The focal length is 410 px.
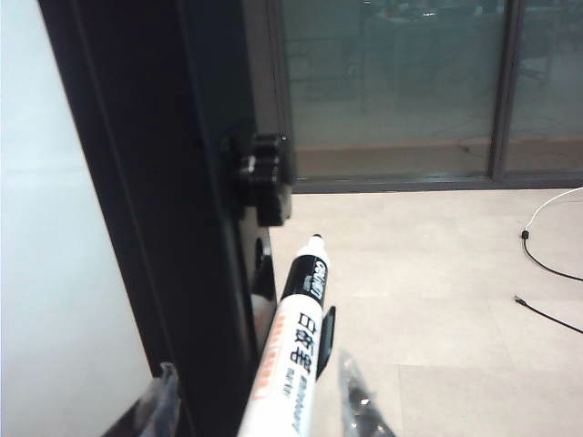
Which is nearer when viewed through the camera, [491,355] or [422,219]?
[491,355]

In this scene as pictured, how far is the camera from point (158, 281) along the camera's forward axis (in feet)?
0.306

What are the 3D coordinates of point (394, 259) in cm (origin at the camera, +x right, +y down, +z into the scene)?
(39.6, 17.2, 166.9)

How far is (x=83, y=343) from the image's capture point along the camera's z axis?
51.6cm

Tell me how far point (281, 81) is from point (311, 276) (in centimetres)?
203.0

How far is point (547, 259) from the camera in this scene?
1615 mm

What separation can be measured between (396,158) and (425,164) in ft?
0.512

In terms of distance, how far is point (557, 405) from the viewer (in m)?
1.034

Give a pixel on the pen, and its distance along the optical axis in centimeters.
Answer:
[296,355], 10.3 centimeters

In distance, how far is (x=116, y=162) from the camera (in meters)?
0.082

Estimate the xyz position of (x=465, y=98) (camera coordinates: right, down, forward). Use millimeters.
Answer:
(824, -577, 2027)

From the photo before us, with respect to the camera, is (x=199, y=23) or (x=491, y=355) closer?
(x=199, y=23)

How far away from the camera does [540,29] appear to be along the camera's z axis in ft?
6.090

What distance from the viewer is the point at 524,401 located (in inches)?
41.38

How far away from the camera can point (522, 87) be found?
197.6 cm

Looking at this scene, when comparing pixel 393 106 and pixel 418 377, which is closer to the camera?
pixel 418 377

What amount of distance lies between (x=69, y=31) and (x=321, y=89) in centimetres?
210.0

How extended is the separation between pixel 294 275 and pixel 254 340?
38 millimetres
